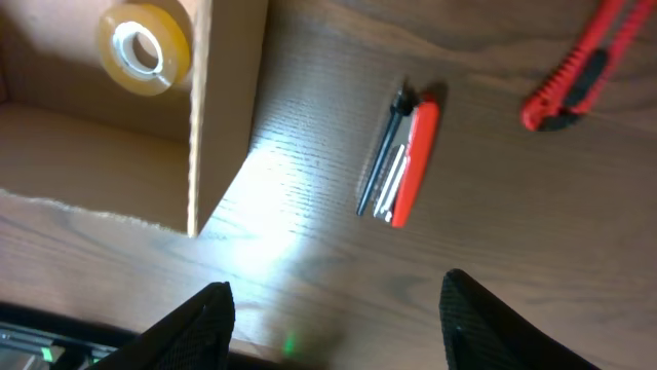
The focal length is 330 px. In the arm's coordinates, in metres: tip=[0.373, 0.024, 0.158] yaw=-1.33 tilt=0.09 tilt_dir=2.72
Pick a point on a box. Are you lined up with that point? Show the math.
Box: at (113, 153)
Spot straight below the gripper: (339, 120)
Offset right in the picture ≈ -0.156 m
Offset up in the picture ≈ -0.016 m
Picture right, in the arm's axes = (cos(yaw), sin(yaw)) = (cos(-1.33), sin(-1.33)) = (0.238, -0.971)
Picture up, in the arm's axes = (-sin(yaw), cos(yaw)) = (0.971, 0.238)
Move = offset right × picture right + offset up × picture up = -0.156 × (0.238, -0.971) + (-0.016) × (0.971, 0.238) = (-0.053, 0.148) m
Goal = tip + move = (0.373, 0.024) + (-0.053, 0.148) = (0.320, 0.172) m
Distance to move = √((-0.053)² + 0.148²) = 0.157 m
Lined up (within 0.02 m)? 0.157 ≥ 0.02, so no
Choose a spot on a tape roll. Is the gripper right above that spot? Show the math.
Tape roll: at (130, 20)
Spot straight below the gripper: (339, 120)
Offset right in the picture ≈ -0.133 m
Offset up in the picture ≈ 0.067 m
Picture right, in the arm's axes = (cos(yaw), sin(yaw)) = (cos(-1.33), sin(-1.33)) = (0.238, -0.971)
Picture up, in the arm's axes = (-sin(yaw), cos(yaw)) = (0.971, 0.238)
Move = offset right × picture right + offset up × picture up = -0.133 × (0.238, -0.971) + 0.067 × (0.971, 0.238) = (0.033, 0.145) m
Goal = tip + move = (0.373, 0.024) + (0.033, 0.145) = (0.406, 0.169) m
Distance to move = √(0.033² + 0.145²) = 0.149 m
Lined up (within 0.02 m)? 0.149 ≥ 0.02, so no
